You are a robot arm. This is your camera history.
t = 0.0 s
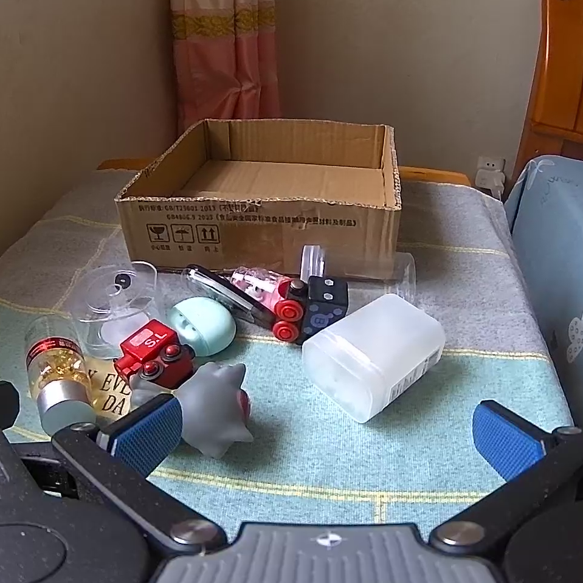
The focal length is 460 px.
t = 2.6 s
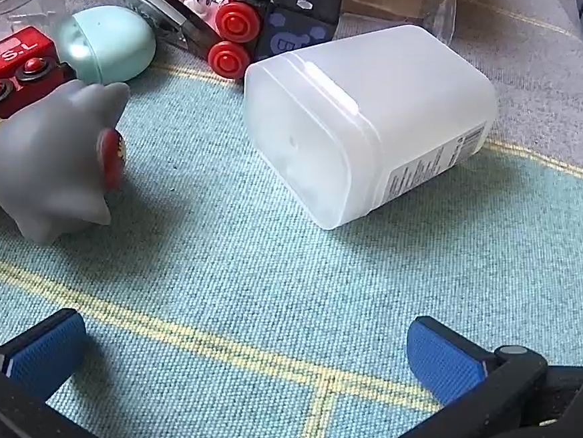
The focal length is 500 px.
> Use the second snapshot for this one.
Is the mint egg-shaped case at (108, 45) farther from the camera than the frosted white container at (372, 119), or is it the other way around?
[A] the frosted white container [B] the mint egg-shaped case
[B] the mint egg-shaped case
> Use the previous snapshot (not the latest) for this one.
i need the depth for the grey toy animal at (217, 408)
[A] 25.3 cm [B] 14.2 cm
[A] 25.3 cm
